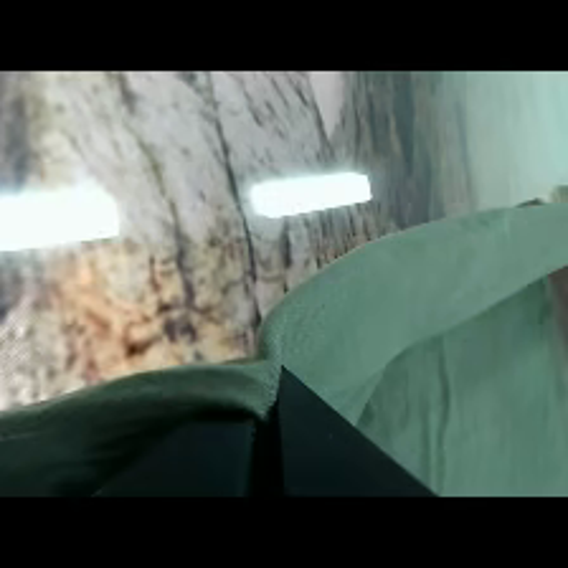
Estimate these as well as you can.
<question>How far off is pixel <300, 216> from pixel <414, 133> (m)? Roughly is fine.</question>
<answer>0.20 metres</answer>
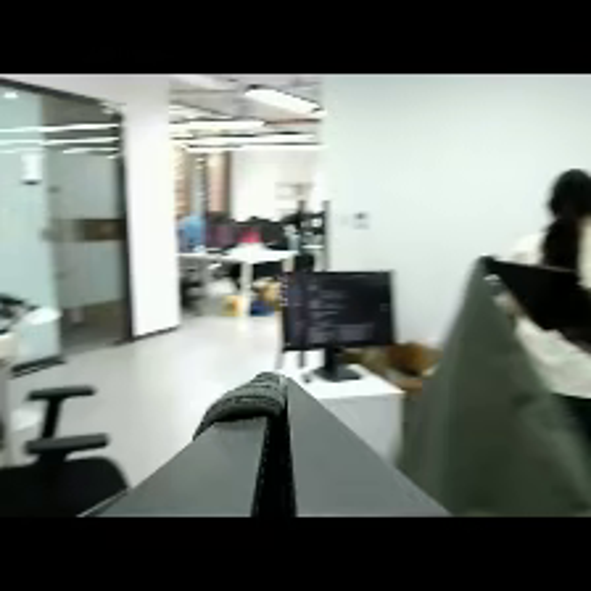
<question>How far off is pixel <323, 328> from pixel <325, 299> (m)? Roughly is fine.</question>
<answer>0.11 metres</answer>
